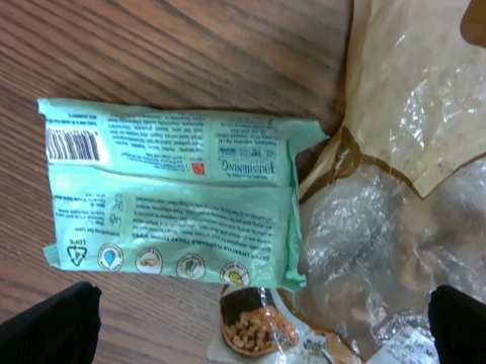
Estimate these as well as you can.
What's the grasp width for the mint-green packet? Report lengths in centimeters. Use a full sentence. The true width of the mint-green packet is 6.8 cm.
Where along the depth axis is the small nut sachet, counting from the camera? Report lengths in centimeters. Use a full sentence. Along the camera's viewing axis, the small nut sachet is 16.3 cm out.
